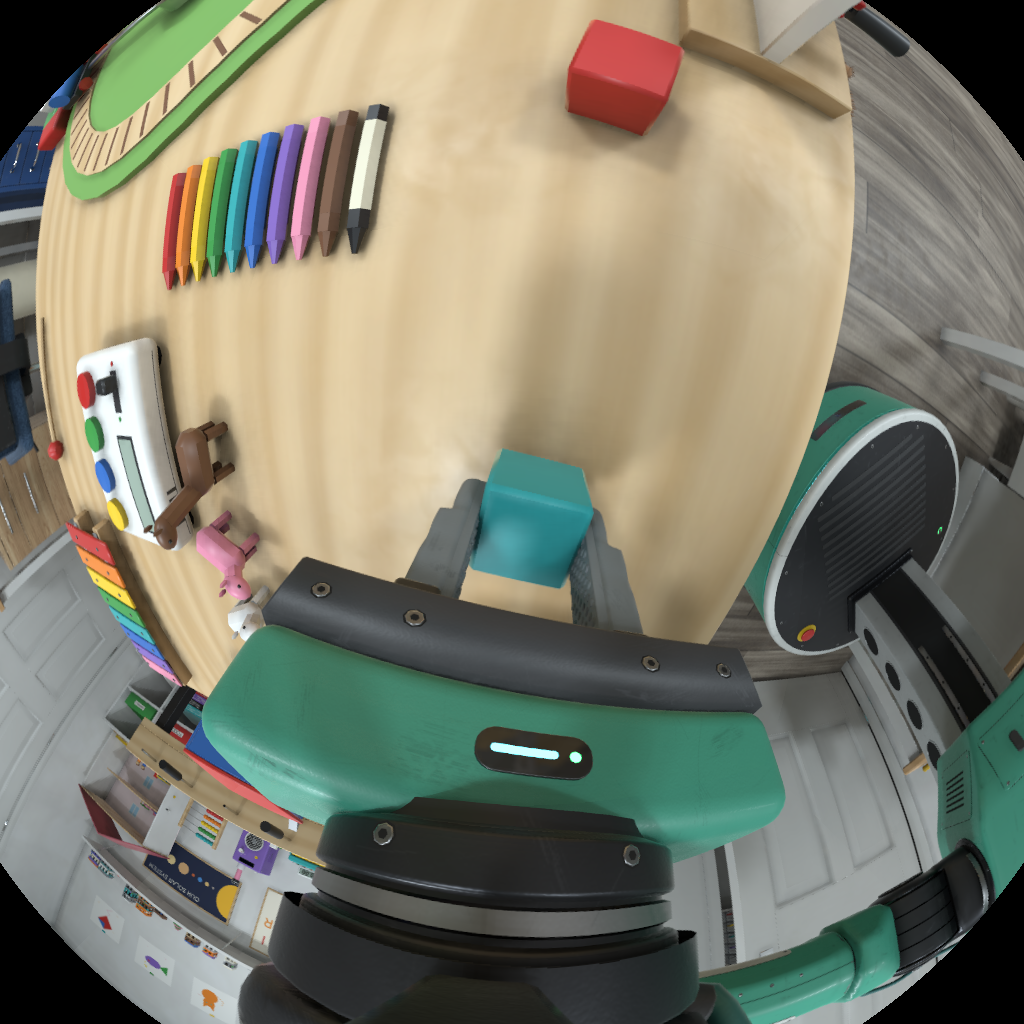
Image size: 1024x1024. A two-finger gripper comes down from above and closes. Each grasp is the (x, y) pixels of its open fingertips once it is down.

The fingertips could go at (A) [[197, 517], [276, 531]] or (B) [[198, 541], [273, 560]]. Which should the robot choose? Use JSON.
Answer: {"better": "B", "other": "slips"}

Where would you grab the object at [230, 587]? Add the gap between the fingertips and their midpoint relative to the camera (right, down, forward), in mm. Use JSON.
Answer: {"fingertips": [[192, 521], [279, 588]], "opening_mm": 90, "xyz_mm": [-204, 31, 220]}

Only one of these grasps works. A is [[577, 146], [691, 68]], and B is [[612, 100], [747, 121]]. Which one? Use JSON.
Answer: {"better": "A", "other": "finger_hits_object"}

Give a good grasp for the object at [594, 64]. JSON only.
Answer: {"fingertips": [[550, 72], [682, 115]]}

